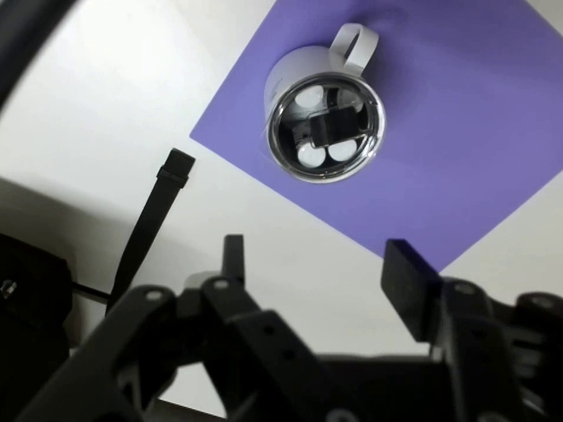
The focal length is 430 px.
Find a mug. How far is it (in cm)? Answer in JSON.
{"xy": [325, 116], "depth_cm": 32.4}
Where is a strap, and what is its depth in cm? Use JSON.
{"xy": [179, 163], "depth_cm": 43.7}
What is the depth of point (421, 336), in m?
0.138
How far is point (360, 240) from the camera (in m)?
0.483
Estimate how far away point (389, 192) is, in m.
0.451
